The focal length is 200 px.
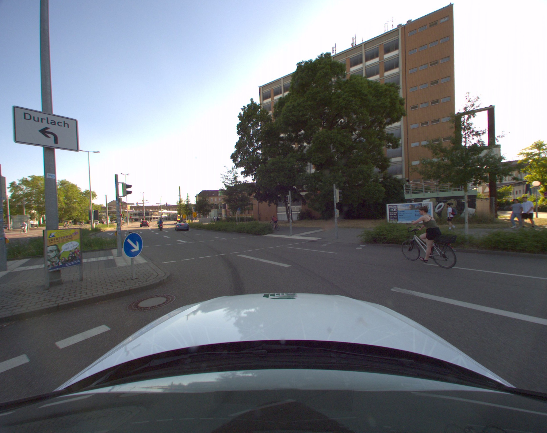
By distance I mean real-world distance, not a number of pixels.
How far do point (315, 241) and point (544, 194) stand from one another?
4187 centimetres

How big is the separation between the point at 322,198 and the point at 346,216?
12091 millimetres

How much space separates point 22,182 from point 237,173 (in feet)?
360

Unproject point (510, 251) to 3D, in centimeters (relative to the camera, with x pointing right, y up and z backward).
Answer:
(821, -124, -721)

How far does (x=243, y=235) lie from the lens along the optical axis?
730 inches

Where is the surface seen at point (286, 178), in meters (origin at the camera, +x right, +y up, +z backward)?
(0.94, 3.84, -21.61)

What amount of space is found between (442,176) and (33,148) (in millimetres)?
13233

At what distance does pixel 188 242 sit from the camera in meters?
13.8

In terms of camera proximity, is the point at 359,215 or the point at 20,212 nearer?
the point at 359,215

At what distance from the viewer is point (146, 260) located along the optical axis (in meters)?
8.05

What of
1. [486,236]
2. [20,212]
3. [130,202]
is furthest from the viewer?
[20,212]

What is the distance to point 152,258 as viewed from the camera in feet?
27.0

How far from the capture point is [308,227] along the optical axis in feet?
71.3

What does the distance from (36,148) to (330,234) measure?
14516 mm

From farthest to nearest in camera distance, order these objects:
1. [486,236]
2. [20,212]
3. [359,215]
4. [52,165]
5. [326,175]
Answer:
[20,212] > [359,215] > [326,175] > [486,236] > [52,165]

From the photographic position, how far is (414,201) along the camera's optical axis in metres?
18.1

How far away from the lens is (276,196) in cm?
2792

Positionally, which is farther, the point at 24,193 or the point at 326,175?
the point at 24,193

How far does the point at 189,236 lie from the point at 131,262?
495 inches

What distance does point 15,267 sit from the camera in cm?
744

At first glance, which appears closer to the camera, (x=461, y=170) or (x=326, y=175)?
(x=461, y=170)

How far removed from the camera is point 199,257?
8.21m

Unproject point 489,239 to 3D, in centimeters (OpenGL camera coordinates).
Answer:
(803, -90, -775)
